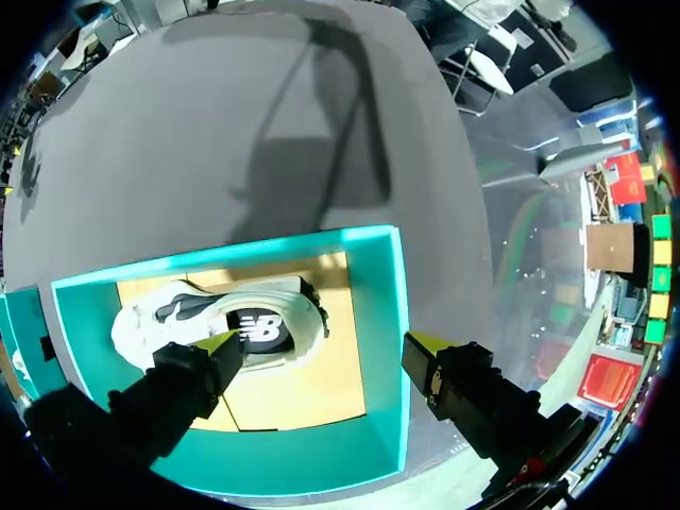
depth from camera for the shoe seen at 224,322
Give it in metres. Just the number.
0.183
What's the camera depth reading for the box wall seen at 383,352? Give it in metres. Just the number.
0.205
Tell me if the spot at 525,232 is farther away than the spot at 155,308. Return a boolean.
True
Estimate how far from the lens the spot at 318,442 is. Give it in metres. Just the number.
0.245
How far does the camera sit from the spot at 396,307? Give it in metres. Just the number.
0.165
